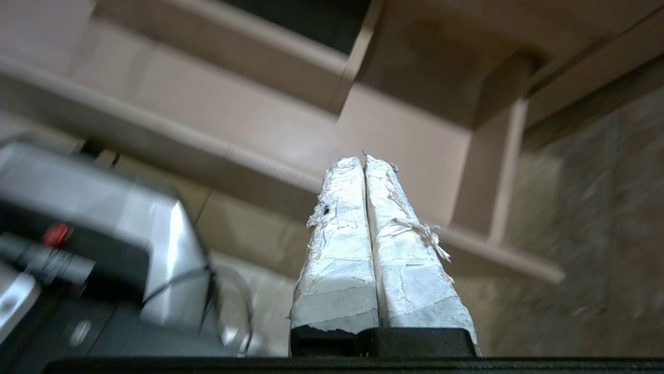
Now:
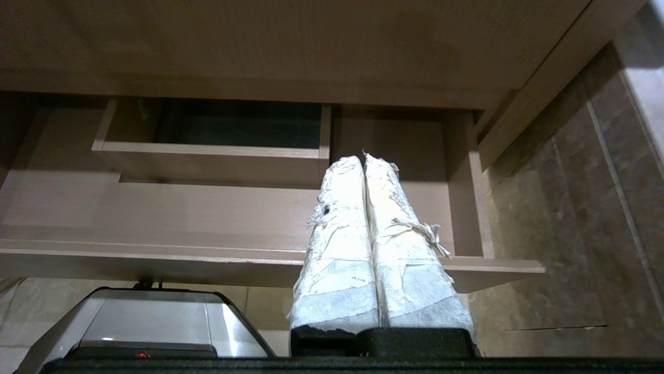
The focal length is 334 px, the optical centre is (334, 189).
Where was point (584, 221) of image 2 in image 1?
[620, 202]
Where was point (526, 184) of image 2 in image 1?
[556, 158]
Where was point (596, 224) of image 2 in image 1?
[635, 207]
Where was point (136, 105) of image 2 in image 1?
out of view
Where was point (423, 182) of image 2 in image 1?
[446, 121]
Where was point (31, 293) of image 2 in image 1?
out of view
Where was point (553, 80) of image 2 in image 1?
[655, 37]
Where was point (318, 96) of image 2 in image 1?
out of view
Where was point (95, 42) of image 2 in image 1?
out of view
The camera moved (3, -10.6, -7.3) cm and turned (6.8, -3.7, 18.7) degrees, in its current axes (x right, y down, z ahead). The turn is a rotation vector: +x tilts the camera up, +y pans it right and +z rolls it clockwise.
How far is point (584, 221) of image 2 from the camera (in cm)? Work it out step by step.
Same point in image 1: (620, 202)
Lens distortion: small
Corrected for the turn = (620, 202) rotated by (-6.8, 3.7, -18.7) degrees = (652, 142)
Shift in y = 142 − 221 = -79 px
Pixels from centre = 142 − 189 = -47 px
Depth = (focal length × move down − pixels from centre × move ahead) ÷ shift = (334 × (-10.6) − (-47) × (-7.3)) ÷ (-79) = (-3540.4 − 343.1) ÷ (-79) = -3883.5 ÷ (-79) = 49.2 cm
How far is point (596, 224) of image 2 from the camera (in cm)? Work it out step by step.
Same point in image 1: (635, 207)
Lens distortion: small
Corrected for the turn = (635, 207) rotated by (-6.8, 3.7, -18.7) degrees = (670, 141)
Shift in y = 141 − 224 = -83 px
Pixels from centre = 141 − 189 = -48 px
Depth = (focal length × move down − pixels from centre × move ahead) ÷ shift = (334 × (-10.6) − (-48) × (-7.3)) ÷ (-83) = (-3540.4 − 350.4) ÷ (-83) = -3890.8 ÷ (-83) = 46.9 cm
